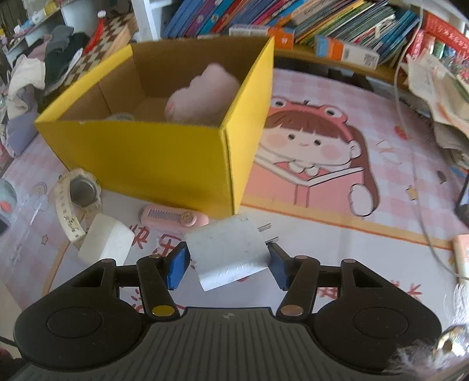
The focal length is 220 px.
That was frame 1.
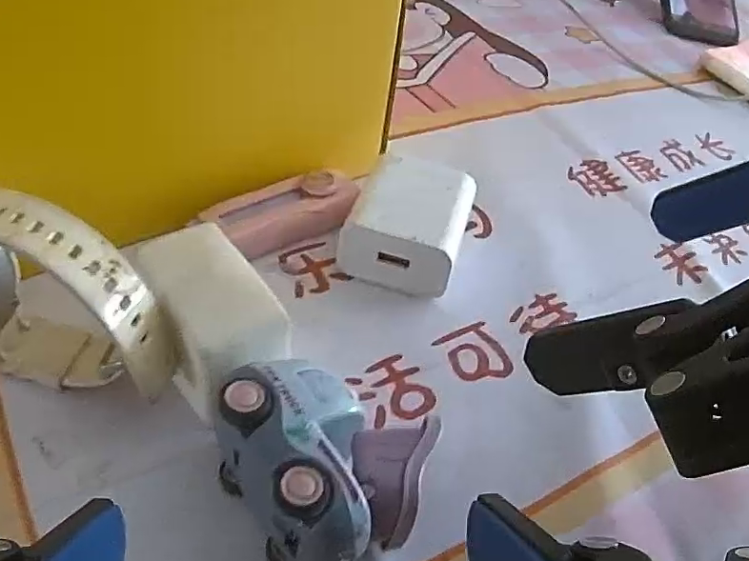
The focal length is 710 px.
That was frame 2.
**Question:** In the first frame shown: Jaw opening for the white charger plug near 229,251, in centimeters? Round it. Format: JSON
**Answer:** {"estimate_cm": 4}

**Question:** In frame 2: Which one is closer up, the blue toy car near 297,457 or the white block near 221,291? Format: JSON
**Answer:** {"estimate": "blue toy car"}

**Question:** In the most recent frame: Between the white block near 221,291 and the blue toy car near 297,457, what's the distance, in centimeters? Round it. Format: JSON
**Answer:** {"estimate_cm": 6}

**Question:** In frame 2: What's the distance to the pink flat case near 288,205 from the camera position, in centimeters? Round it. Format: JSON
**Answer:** {"estimate_cm": 28}

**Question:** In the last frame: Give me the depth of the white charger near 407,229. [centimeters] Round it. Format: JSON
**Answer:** {"estimate_cm": 25}

